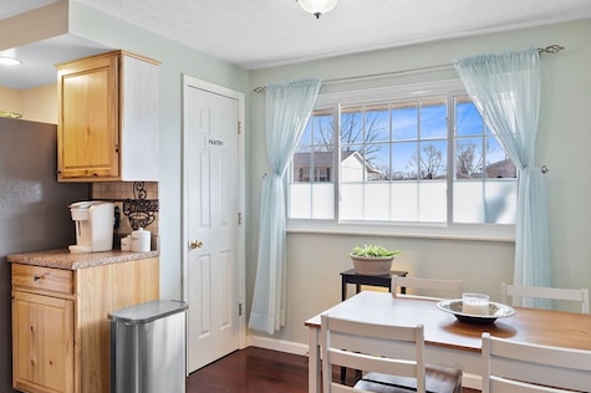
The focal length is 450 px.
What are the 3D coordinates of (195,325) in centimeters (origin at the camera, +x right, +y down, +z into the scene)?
(-79, 102, 359)

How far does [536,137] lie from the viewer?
306cm

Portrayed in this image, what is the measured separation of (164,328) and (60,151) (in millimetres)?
1497

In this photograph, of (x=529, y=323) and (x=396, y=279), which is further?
(x=396, y=279)

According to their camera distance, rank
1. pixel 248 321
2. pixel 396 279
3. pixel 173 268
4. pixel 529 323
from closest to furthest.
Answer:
pixel 529 323, pixel 396 279, pixel 173 268, pixel 248 321

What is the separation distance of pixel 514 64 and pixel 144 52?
8.43ft

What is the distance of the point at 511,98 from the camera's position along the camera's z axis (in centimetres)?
307

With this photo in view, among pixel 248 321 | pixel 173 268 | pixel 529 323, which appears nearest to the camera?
pixel 529 323

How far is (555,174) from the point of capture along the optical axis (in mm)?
3018

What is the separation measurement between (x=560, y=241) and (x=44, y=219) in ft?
11.7

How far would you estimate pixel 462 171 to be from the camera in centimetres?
339

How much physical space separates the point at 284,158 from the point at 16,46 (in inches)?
82.8

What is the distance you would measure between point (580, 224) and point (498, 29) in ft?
4.70

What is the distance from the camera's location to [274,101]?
397 centimetres

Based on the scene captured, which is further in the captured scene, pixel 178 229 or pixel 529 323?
pixel 178 229

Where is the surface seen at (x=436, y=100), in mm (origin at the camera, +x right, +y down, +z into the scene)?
(1087, -748, 3457)

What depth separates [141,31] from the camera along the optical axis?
10.2 feet

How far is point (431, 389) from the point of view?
1.95 meters

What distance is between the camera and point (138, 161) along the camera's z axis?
10.0ft

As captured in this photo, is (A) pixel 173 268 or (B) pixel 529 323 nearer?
(B) pixel 529 323

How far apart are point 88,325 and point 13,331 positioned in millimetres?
669

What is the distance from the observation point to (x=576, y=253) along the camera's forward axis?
117 inches

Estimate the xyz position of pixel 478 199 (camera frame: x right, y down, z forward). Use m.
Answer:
(1.35, 0.02, 3.33)
